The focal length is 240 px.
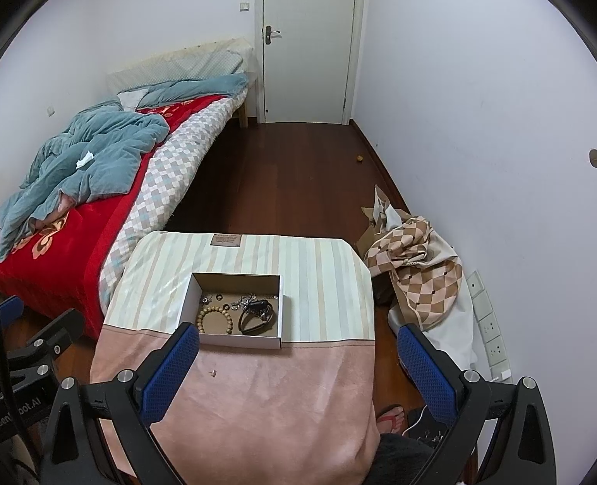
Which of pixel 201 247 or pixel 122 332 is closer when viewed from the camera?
pixel 122 332

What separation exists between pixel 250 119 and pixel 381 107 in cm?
134.0

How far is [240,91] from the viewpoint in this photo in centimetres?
153.6

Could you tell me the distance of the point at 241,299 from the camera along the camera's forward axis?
0.466 meters

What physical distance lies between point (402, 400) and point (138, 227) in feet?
3.480

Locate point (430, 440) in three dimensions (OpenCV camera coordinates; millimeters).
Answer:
(481, 701, 532)

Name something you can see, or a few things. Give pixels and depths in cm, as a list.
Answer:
- brown-and-cream checked cloth [423,272]: 79.9 cm

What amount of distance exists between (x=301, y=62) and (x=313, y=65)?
0.373ft

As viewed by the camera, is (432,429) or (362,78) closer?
(432,429)

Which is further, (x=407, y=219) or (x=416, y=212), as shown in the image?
(x=416, y=212)

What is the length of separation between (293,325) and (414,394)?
25.97 inches

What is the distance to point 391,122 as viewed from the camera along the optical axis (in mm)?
1366

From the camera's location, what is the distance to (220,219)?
1267mm

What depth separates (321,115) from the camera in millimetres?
2194

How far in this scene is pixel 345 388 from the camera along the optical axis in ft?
1.173

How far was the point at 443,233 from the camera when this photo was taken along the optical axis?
3.050 ft

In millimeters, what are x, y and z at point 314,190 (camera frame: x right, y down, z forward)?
(100, -324, 1469)

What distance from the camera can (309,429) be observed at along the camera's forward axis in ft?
1.006
